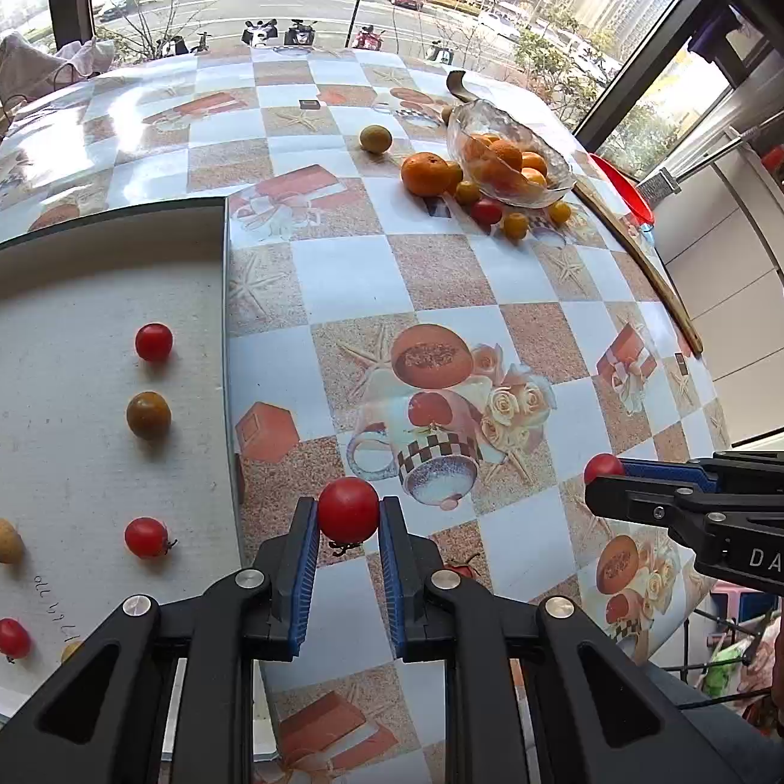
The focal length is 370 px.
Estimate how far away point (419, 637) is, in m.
0.067
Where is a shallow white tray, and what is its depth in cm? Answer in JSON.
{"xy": [45, 337], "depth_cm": 16.8}
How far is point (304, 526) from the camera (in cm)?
10.2
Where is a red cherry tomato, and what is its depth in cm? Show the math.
Pixel: (347, 511)
Edges: (333, 481), (362, 542)
Span in pixels = √((362 - 333)² + (542 - 481)²) = 68 px
True span ≈ 2.2 cm
Depth = focal length × true span / span in pixels = 370 × 2.2 / 68 = 12.0 cm
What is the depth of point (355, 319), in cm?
21.2
